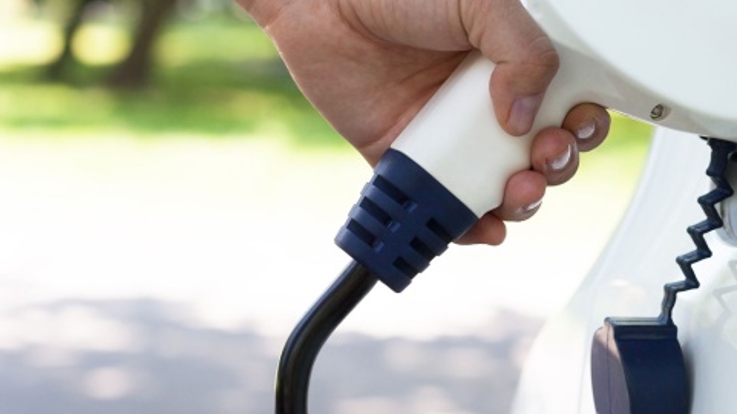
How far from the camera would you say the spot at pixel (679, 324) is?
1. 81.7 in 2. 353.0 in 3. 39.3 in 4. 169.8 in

3. 39.3 in

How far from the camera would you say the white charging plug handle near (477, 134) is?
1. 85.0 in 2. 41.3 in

2. 41.3 in

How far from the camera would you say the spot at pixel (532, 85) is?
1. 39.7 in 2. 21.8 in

1. 39.7 in

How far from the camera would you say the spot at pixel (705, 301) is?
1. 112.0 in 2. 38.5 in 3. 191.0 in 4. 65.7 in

2. 38.5 in

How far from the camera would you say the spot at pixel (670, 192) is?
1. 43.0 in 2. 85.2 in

1. 43.0 in

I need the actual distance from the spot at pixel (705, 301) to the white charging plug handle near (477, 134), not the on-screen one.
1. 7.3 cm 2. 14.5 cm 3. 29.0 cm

2. 14.5 cm

